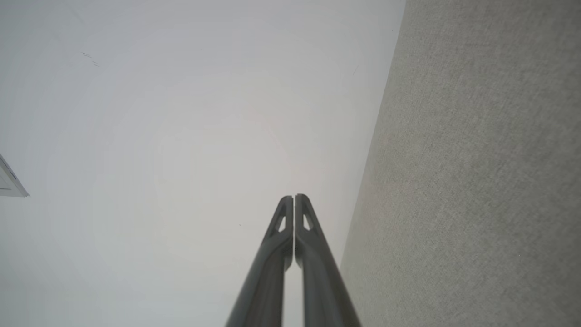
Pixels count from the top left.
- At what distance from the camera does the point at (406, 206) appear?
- approximately 274 mm
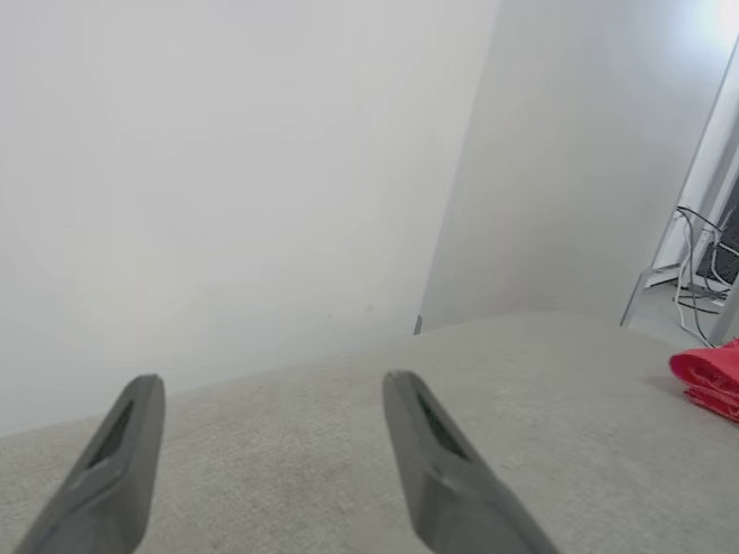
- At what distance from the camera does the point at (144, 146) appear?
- approximately 426 mm
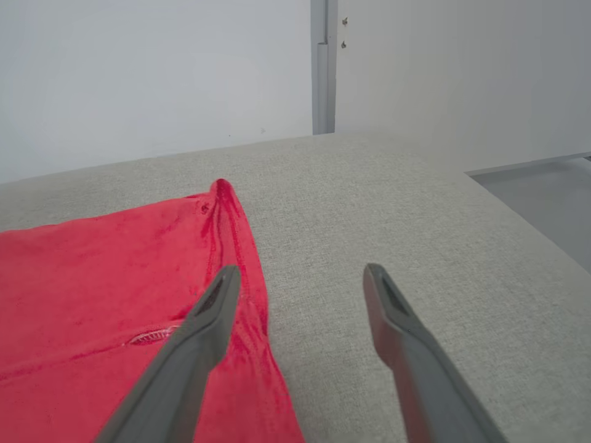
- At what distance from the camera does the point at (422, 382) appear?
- approximately 66 mm
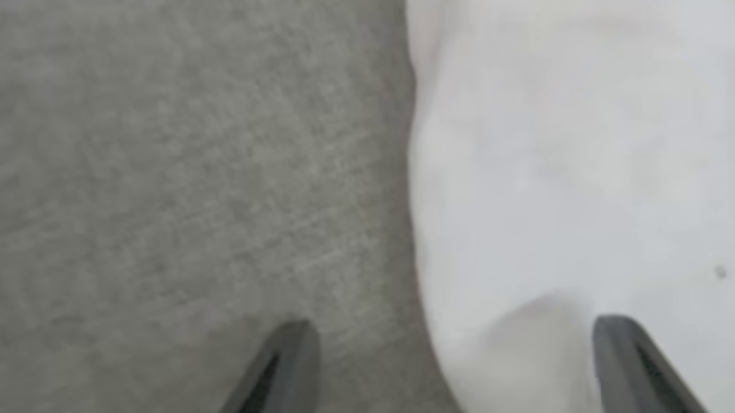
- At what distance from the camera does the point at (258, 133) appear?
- approximately 153 mm
